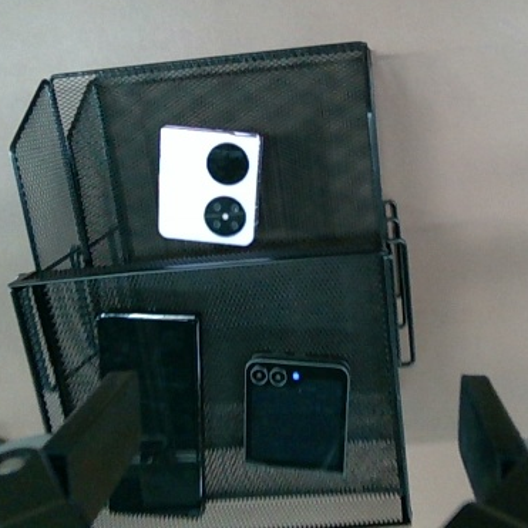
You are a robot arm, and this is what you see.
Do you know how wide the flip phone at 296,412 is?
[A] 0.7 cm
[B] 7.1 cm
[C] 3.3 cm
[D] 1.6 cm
[B]
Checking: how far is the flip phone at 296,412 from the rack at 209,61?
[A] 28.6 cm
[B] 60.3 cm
[A]
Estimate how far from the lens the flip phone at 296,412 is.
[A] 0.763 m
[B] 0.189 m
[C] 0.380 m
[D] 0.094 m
[C]
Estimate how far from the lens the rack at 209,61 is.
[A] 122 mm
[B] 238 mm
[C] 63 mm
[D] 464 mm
[D]
